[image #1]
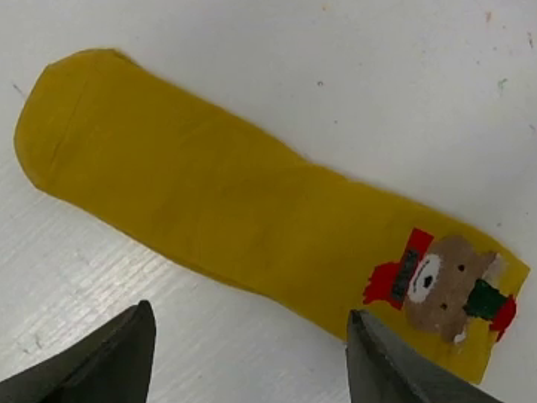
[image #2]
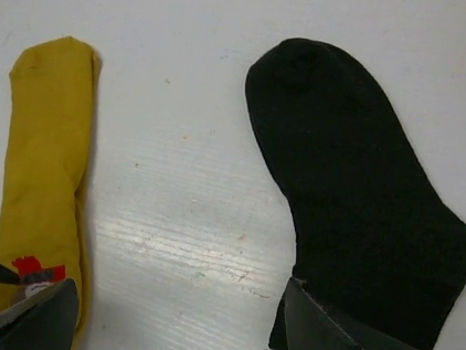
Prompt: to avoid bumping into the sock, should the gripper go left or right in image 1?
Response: right

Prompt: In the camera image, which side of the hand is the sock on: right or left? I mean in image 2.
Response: right

